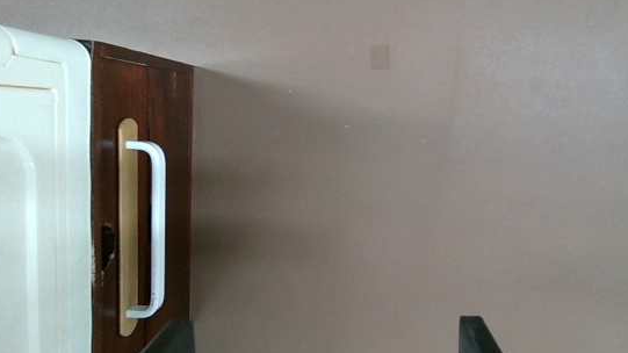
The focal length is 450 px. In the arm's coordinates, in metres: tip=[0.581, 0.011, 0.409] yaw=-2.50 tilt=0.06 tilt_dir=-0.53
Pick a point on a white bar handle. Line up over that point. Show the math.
White bar handle: at (151, 148)
Where the gripper would land: (353, 165)
Gap right in the image ≈ -0.182 m
Gap up in the image ≈ 0.036 m
Image right, in the arm's axes = (cos(yaw), sin(yaw)) = (cos(-2.50), sin(-2.50)) = (-0.801, -0.598)
Image up, in the arm's axes = (-sin(yaw), cos(yaw)) = (0.598, -0.801)
Move = gap right × image right + gap up × image up = -0.182 × (-0.801, -0.598) + 0.036 × (0.598, -0.801) = (0.167, 0.080) m
Target = tip + move = (0.581, 0.011) + (0.167, 0.080) = (0.748, 0.091) m
Distance to move = √(0.167² + 0.080²) = 0.185 m
Already lined up (within 0.02 m)? 0.185 ≥ 0.02, so no
